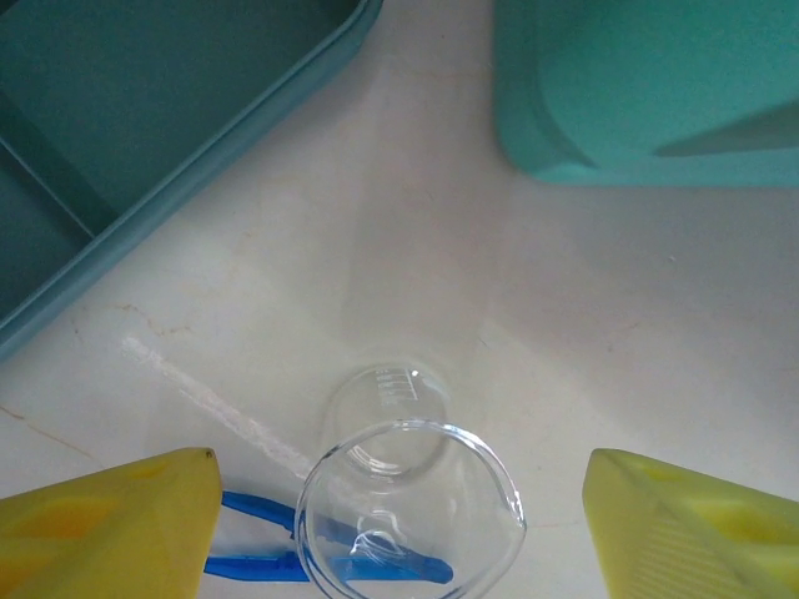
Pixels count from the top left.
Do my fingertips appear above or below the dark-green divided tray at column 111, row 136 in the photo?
Below.

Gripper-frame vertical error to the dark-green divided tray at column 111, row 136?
5.0 cm up.

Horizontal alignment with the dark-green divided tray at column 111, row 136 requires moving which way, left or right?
Left.

